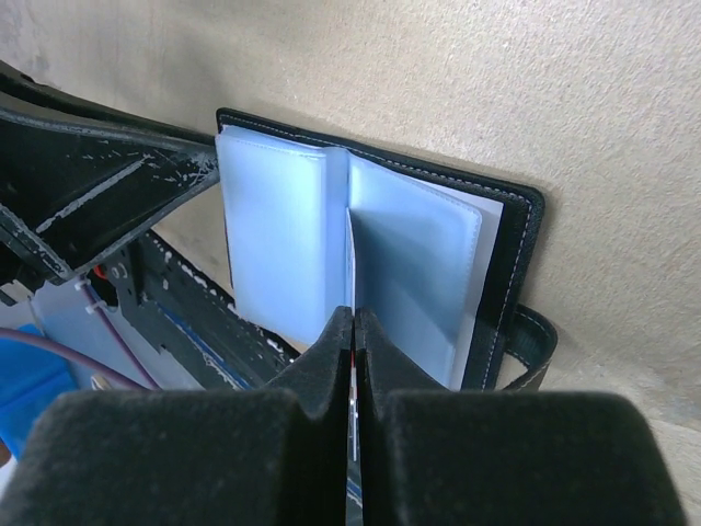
Prompt: Which is at less depth: pixel (46, 341) or pixel (678, 294)? Return JSON.
Response: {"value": "pixel (678, 294)"}

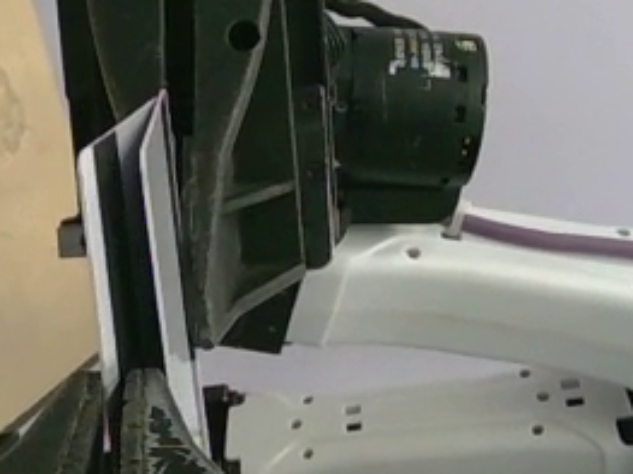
Prompt: Which is at less depth: pixel (133, 18) or pixel (27, 328)? Return JSON.
Response: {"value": "pixel (133, 18)"}

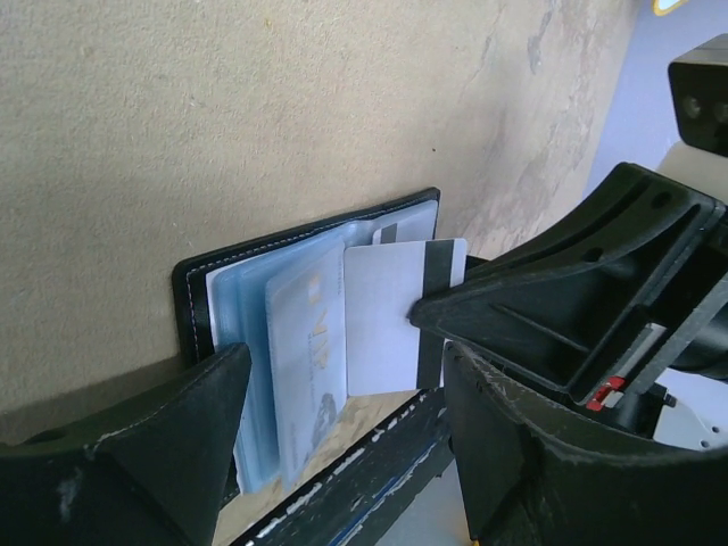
Prompt: Which is at less depth: pixel (691, 156) or pixel (24, 396)? Return JSON.
Response: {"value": "pixel (24, 396)"}

